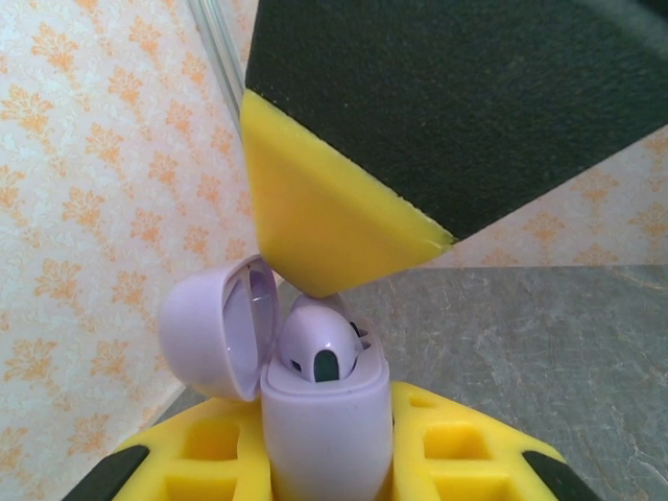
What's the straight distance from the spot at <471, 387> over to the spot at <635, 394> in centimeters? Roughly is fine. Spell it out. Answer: Fifteen centimetres.
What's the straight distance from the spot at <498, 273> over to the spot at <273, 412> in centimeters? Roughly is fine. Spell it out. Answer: Sixty-three centimetres.
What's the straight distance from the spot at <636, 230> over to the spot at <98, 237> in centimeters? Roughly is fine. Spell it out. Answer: Seventy-five centimetres.
